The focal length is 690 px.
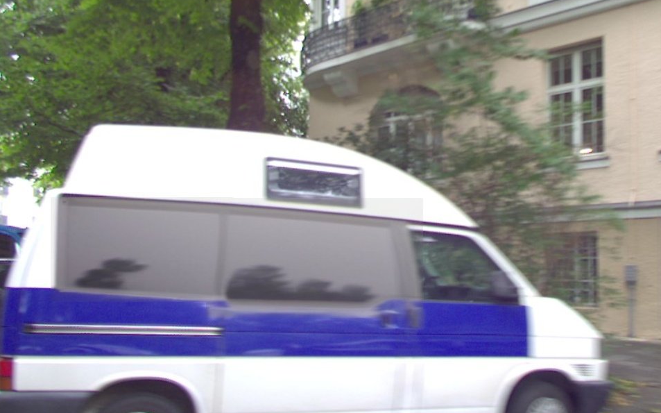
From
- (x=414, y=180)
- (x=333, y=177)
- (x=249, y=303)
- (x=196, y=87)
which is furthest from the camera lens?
(x=196, y=87)

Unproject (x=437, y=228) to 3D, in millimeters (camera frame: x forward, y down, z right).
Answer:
(5141, 155, 808)

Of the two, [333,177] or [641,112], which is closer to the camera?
[333,177]

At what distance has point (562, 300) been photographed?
5.28 metres

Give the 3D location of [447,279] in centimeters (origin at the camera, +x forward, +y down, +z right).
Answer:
(504, 53, 86)

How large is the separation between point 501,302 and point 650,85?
30.0 ft

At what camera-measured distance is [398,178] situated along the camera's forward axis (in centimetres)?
520

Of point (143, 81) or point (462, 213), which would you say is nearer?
point (462, 213)

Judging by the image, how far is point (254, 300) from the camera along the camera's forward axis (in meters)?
4.59

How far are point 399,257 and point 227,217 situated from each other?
1.23m

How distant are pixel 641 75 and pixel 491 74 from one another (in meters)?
7.42

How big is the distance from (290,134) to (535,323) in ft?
7.53

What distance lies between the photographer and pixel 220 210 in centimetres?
474

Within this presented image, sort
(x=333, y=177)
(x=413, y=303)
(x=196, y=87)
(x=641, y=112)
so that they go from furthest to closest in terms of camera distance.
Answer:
1. (x=196, y=87)
2. (x=641, y=112)
3. (x=333, y=177)
4. (x=413, y=303)

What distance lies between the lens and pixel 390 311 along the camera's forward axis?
15.7 ft

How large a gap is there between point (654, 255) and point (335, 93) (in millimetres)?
9740

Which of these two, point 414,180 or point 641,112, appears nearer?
point 414,180

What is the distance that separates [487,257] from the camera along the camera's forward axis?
5.22 metres

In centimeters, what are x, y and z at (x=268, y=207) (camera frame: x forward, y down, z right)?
(482, 1, -41)

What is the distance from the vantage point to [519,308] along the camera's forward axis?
5131mm

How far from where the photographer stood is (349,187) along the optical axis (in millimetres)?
5905

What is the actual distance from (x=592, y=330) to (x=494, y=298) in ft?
2.92

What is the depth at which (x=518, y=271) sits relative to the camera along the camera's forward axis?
5.23 meters
